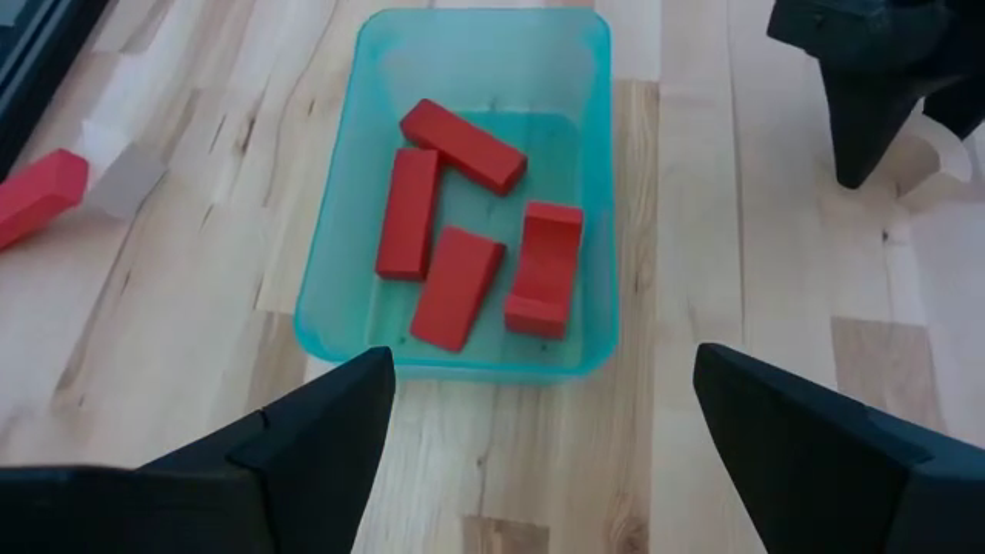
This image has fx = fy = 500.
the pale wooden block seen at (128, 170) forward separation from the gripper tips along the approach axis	7.6 inches.
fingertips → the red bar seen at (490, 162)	7.4 inches.
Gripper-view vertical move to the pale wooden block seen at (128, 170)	Up.
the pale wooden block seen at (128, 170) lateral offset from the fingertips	Left: 8.8 inches.
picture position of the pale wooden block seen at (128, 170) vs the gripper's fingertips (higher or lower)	Higher.
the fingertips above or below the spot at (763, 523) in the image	Above.
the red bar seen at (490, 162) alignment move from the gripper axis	Left: 0.6 inches and up: 0.9 inches.
